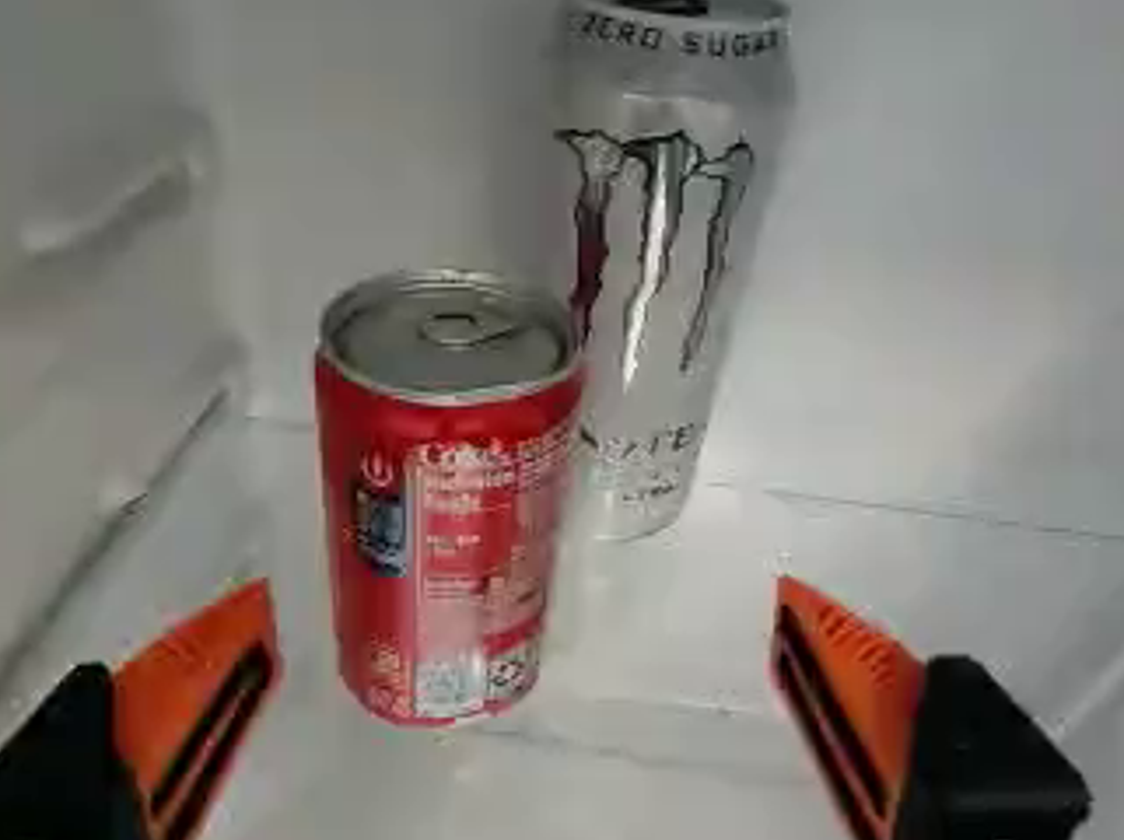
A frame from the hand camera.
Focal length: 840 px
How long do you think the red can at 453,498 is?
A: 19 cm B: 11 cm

B

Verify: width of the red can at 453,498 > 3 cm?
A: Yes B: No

A

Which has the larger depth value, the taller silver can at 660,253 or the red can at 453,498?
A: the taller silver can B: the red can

A

